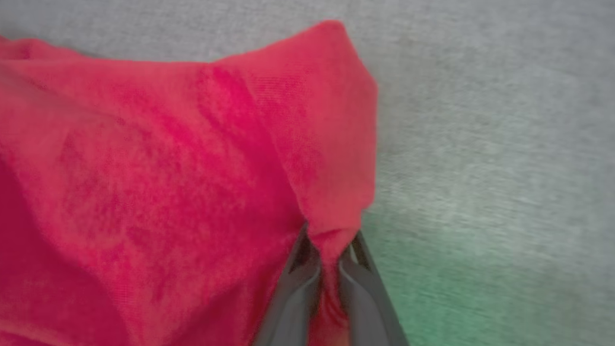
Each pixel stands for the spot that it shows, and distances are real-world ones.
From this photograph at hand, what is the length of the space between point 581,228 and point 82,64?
0.197 metres

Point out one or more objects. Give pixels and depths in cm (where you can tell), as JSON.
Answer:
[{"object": "grey upholstery", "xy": [477, 283], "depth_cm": 9.9}, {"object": "close-up garment", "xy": [152, 187]}]

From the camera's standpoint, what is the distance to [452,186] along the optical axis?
10.4 centimetres

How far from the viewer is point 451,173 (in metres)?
0.105

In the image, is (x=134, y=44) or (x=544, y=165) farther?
(x=134, y=44)

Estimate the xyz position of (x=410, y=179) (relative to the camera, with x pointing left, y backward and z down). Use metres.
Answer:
(-0.038, -0.106, 0.003)

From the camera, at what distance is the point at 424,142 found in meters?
0.108

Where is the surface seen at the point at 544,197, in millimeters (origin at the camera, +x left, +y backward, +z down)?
(-85, -100, 9)

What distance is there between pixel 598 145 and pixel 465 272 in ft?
0.225

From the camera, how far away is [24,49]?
0.426 ft

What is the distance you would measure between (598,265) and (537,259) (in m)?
0.021

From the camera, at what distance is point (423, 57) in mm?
114

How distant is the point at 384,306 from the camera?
6.2 centimetres

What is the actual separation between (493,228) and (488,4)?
0.296 ft

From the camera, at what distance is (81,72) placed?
4.60 inches

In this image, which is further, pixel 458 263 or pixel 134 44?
pixel 134 44

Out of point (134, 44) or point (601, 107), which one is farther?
point (134, 44)

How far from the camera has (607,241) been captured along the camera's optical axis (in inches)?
3.73
